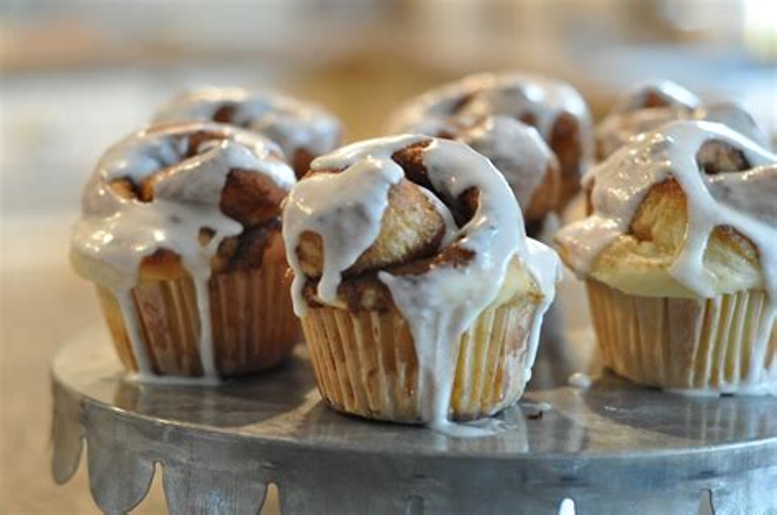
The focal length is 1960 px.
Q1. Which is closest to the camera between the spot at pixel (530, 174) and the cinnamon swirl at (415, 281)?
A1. The cinnamon swirl at (415, 281)

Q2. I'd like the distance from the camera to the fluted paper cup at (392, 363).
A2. 55.8 cm

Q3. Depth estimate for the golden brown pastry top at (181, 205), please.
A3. 60.4 cm

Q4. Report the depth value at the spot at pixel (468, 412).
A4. 55.9 cm

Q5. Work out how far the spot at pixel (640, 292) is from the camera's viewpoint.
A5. 59.6 cm

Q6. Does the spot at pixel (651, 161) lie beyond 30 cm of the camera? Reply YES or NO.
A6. YES

